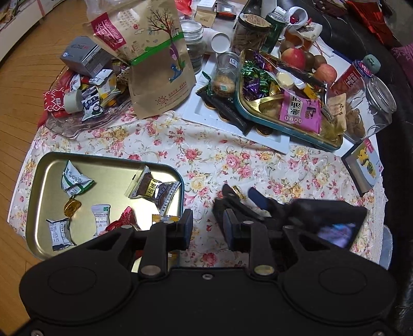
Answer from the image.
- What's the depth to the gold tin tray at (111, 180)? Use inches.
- That's 12.7 inches.
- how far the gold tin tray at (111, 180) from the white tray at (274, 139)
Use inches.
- That's roughly 13.3 inches.
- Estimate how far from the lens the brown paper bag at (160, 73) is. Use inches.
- I'd say 12.3 inches.
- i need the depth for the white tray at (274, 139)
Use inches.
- I'd say 15.6 inches.
